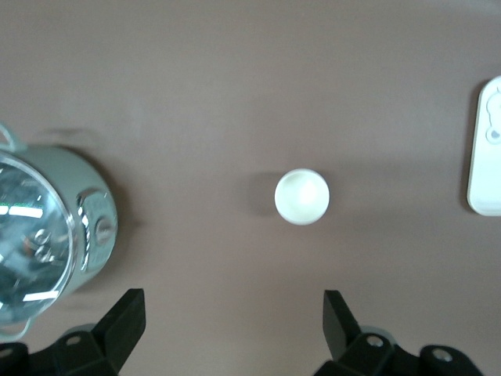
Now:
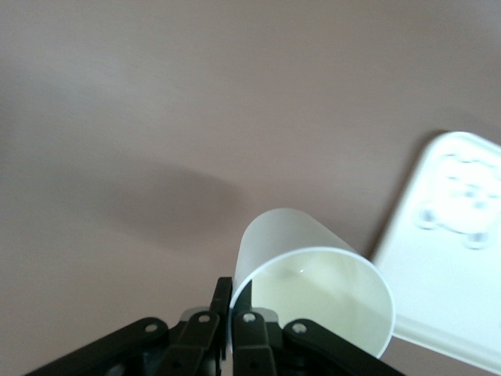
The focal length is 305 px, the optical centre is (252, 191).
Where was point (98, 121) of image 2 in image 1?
[285, 152]
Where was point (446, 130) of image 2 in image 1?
[490, 78]
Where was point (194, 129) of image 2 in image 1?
[338, 137]
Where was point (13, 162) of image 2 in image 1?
[248, 191]
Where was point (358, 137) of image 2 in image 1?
[434, 104]
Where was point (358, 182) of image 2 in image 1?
[443, 130]
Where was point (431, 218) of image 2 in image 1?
[498, 135]
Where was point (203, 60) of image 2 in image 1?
[331, 97]
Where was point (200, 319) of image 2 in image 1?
on the gripper
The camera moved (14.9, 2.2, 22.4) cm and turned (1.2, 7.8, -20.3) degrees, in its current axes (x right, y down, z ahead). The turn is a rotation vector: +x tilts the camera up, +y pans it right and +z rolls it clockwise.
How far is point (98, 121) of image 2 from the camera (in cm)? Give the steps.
Match in image 1: (285, 152)
Lens distortion: small
Without the rotation = (285, 152) rotated by (-1.2, -7.8, 20.3) degrees = (254, 165)
Shift in x = 254 − 98 = 156 px
Pixels from centre = 254 − 252 = 2 px
Depth = (focal length × move right − pixels from centre × move ahead) ÷ shift = (305 × 14.9 − 2 × 22.4) ÷ 156 = (4544.5 − 44.8) ÷ 156 = 4499.7 ÷ 156 = 28.8 cm
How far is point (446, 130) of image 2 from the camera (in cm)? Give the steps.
Match in image 1: (490, 78)
Lens distortion: small
Without the rotation = (490, 78) rotated by (-1.2, -7.8, 20.3) degrees = (449, 169)
Shift in y = 169 − 130 = 39 px
Pixels from centre = 169 − 191 = -22 px
Depth = (focal length × move down − pixels from centre × move ahead) ÷ shift = (305 × 2.2 − (-22) × 22.4) ÷ 39 = (671 − (-492.8)) ÷ 39 = 1163.8 ÷ 39 = 29.8 cm
